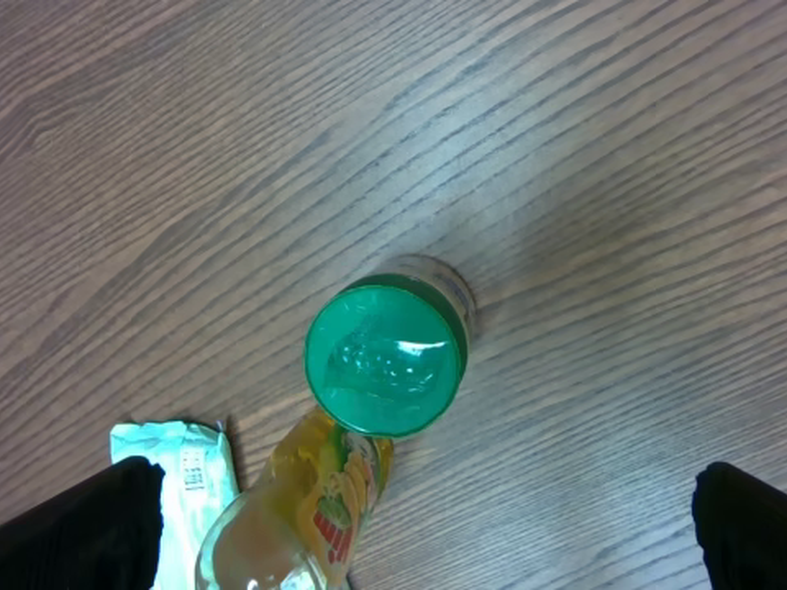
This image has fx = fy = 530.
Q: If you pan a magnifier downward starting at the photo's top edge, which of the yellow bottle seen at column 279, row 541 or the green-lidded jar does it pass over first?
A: the green-lidded jar
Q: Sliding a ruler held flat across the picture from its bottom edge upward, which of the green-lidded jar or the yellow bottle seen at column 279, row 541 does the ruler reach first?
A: the yellow bottle
